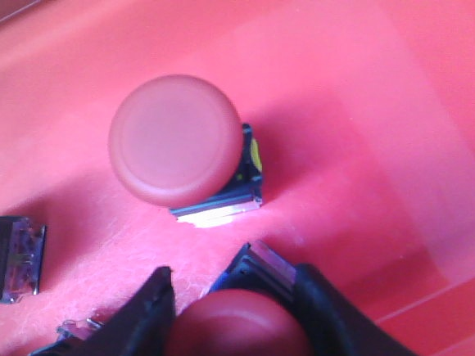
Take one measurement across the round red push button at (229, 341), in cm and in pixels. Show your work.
Real span ≈ 3.2 cm
Opposite edges: (168, 341), (307, 341)
Apparent span = 307 − 168 = 139 px
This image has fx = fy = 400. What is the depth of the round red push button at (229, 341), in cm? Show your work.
Distance = focal length × real span / apparent span = 400 × 3.2 / 139 = 9.2 cm
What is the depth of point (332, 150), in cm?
18.5
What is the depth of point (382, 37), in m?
0.192
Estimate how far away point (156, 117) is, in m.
0.114
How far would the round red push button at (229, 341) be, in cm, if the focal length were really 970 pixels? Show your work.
Distance = focal length × real span / apparent span = 970 × 3.2 / 139 = 22.3 cm
